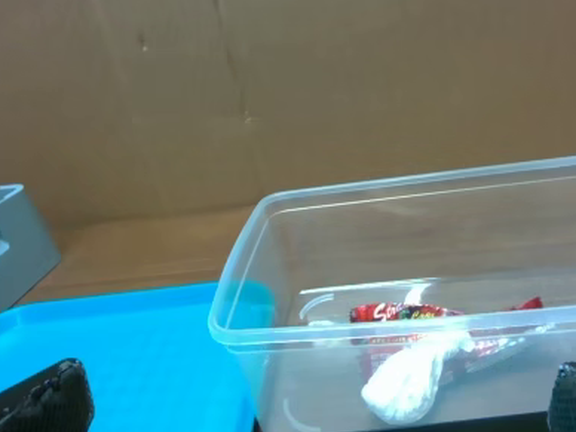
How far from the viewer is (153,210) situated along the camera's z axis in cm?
69.7

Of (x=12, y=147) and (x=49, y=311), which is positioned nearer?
(x=49, y=311)

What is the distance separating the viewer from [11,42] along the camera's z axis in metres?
0.611

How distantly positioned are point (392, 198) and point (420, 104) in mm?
220

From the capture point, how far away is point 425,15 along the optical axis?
20.71 inches

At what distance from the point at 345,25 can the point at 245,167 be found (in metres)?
0.219

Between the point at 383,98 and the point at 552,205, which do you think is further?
the point at 383,98

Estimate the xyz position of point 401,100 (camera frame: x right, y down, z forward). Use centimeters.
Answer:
(13.8, -14.0, 57.4)

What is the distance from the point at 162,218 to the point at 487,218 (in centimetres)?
44.8

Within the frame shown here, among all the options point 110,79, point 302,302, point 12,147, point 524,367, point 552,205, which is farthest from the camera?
point 12,147

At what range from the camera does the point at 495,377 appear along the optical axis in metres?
0.257

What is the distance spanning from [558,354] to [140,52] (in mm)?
547

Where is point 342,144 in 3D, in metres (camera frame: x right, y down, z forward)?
(0.070, -0.091, 0.612)

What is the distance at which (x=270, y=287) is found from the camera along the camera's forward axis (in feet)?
1.265

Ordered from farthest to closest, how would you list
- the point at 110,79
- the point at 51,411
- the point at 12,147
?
1. the point at 12,147
2. the point at 110,79
3. the point at 51,411

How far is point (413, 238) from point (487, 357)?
178 millimetres

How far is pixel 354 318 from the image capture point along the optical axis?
33.7cm

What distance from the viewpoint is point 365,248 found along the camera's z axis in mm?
427

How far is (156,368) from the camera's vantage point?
0.399 meters

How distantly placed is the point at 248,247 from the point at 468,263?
200mm

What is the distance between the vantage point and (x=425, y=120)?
58.1 centimetres

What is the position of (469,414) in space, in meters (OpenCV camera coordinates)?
(0.107, 0.117, 0.277)

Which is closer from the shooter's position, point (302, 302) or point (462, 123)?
point (302, 302)
